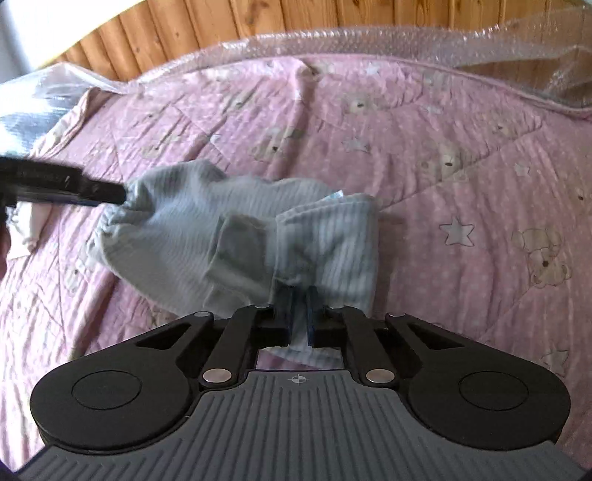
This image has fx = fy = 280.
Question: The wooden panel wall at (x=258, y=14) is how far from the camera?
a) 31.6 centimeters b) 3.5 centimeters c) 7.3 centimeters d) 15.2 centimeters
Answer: a)

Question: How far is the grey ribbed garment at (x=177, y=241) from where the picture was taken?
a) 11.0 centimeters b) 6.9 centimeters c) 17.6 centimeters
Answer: c)

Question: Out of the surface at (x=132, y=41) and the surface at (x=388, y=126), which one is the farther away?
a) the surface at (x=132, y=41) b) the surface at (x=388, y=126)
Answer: a)

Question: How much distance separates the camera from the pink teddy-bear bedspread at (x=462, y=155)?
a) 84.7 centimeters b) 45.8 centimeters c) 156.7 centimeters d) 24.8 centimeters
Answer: d)

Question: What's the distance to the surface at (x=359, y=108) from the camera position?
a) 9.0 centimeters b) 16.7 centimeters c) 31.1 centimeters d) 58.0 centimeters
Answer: c)

